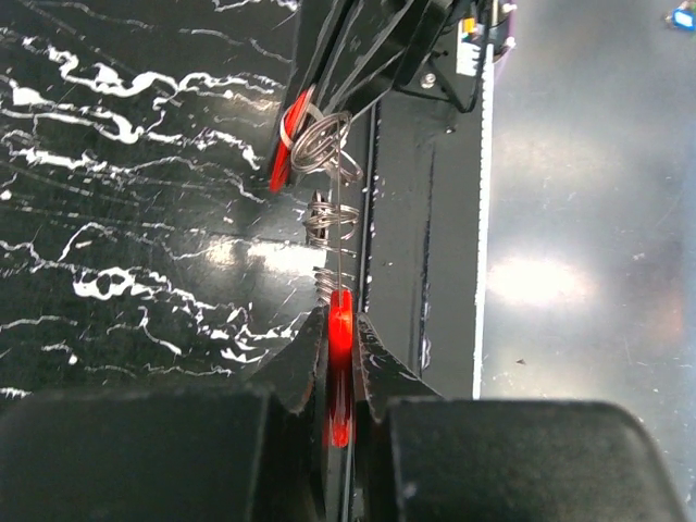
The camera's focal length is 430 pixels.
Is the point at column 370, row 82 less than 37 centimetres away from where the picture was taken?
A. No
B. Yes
B. Yes
